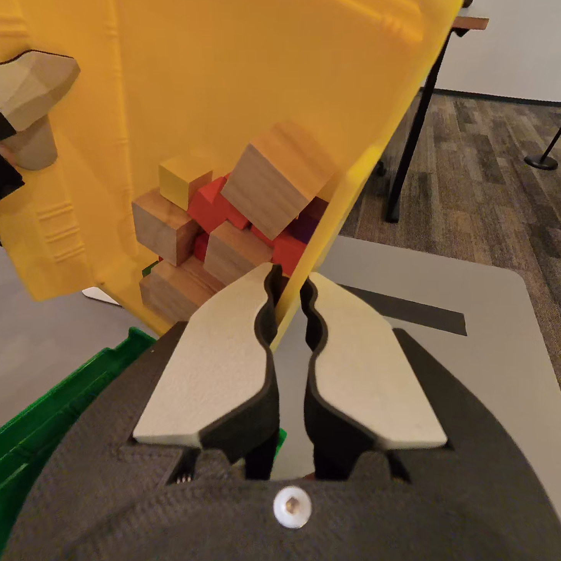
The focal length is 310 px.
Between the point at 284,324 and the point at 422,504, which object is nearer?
the point at 422,504

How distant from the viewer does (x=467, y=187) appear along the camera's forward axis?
88.06 inches

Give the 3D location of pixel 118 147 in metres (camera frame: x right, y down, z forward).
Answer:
(-0.118, -0.096, 0.237)

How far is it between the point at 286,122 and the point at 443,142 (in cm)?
323.0

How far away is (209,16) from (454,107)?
14.005 feet

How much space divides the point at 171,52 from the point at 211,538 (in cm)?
22.3

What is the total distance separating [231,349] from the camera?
0.084 meters

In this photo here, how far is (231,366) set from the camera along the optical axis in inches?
3.09

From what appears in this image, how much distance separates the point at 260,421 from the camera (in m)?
0.068

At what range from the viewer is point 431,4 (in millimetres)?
98

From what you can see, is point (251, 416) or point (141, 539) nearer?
point (141, 539)

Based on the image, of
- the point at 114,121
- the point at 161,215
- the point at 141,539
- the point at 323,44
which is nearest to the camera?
the point at 141,539

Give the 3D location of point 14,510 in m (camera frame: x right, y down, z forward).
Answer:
(-0.263, 0.230, 0.305)

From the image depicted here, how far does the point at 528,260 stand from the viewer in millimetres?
1665

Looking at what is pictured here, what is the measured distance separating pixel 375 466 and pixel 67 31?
25.7 cm

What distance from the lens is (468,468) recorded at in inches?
2.20

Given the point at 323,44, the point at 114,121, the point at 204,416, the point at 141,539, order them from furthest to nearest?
the point at 114,121 > the point at 323,44 > the point at 204,416 > the point at 141,539

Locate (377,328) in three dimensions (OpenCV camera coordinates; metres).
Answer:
(0.029, 0.015, 0.091)

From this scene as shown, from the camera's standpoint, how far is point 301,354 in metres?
0.445

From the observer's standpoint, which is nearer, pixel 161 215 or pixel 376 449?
pixel 376 449

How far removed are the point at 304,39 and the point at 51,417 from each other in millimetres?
378

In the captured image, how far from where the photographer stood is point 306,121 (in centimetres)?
16.5

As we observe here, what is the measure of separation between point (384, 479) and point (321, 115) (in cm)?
15.8
